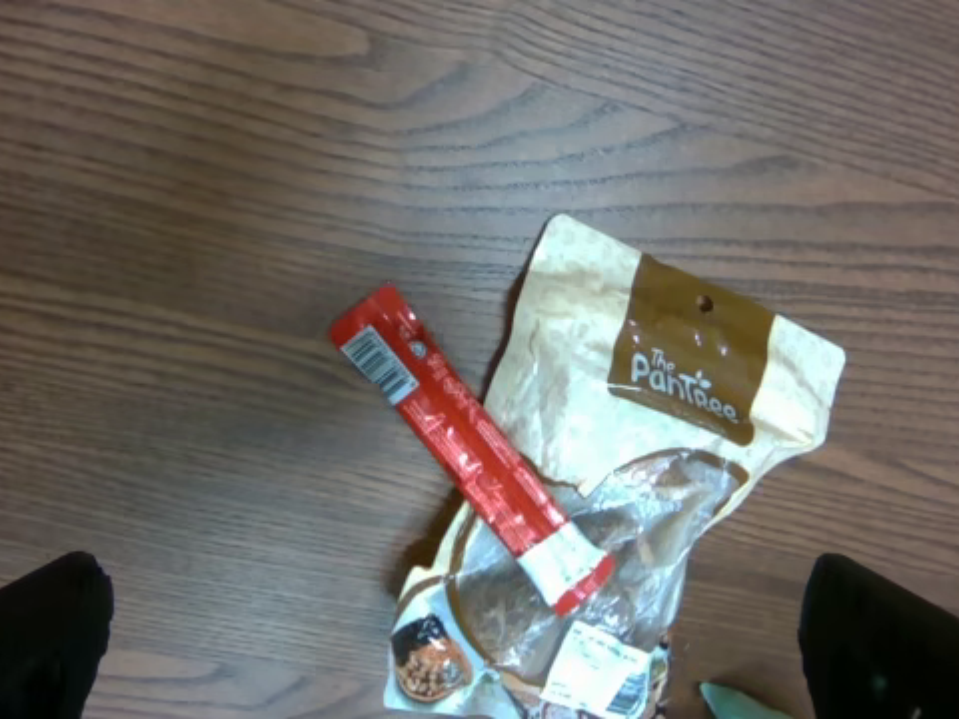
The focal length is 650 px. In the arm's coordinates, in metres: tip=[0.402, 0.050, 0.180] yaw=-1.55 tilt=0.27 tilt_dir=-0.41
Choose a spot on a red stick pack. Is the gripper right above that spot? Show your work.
Red stick pack: pixel (384, 340)
Spot straight below the gripper: (395, 354)
Error right in the image: about -0.005 m
Error up in the image: about 0.006 m
Image right, in the arm's axes = (cos(yaw), sin(yaw)) = (cos(-1.55), sin(-1.55)) = (0.021, -1.000)
Image up, in the arm's axes = (-sin(yaw), cos(yaw)) = (1.000, 0.021)
Move = error right * image right + error up * image up = -0.005 * (0.021, -1.000) + 0.006 * (1.000, 0.021) = (0.006, 0.005) m
Goal = tip + move = (0.402, 0.050) + (0.006, 0.005) = (0.408, 0.055) m
Length of the move = sqrt(0.006^2 + 0.005^2) = 0.008 m
Lined up (within 0.02 m)? 0.008 < 0.02, so yes
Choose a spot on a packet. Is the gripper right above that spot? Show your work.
Packet: pixel (664, 388)
Spot straight below the gripper: (395, 354)
Error right in the image: about 0.107 m
Error up in the image: about -0.011 m
Image right, in the arm's axes = (cos(yaw), sin(yaw)) = (cos(-1.55), sin(-1.55)) = (0.021, -1.000)
Image up, in the arm's axes = (-sin(yaw), cos(yaw)) = (1.000, 0.021)
Move = error right * image right + error up * image up = 0.107 * (0.021, -1.000) + (-0.011) * (1.000, 0.021) = (-0.009, -0.107) m
Goal = tip + move = (0.402, 0.050) + (-0.009, -0.107) = (0.393, -0.057) m
Length of the move = sqrt((-0.009)^2 + (-0.107)^2) = 0.107 m
Lined up (within 0.02 m)? 0.107 >= 0.02, so no
